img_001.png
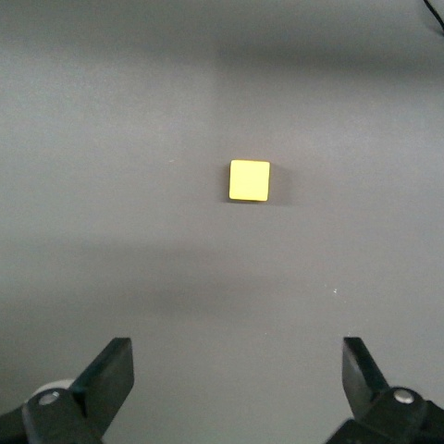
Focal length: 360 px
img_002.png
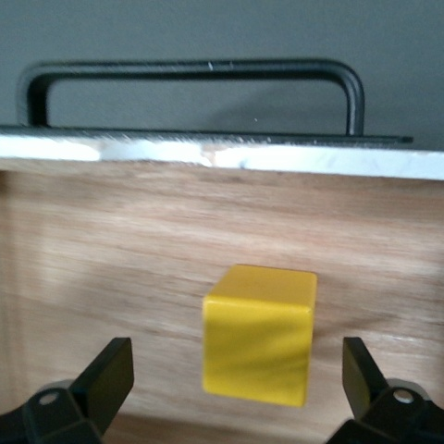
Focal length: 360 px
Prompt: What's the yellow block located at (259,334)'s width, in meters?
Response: about 0.047 m

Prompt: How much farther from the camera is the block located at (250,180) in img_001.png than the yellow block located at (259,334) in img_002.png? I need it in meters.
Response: 0.325 m

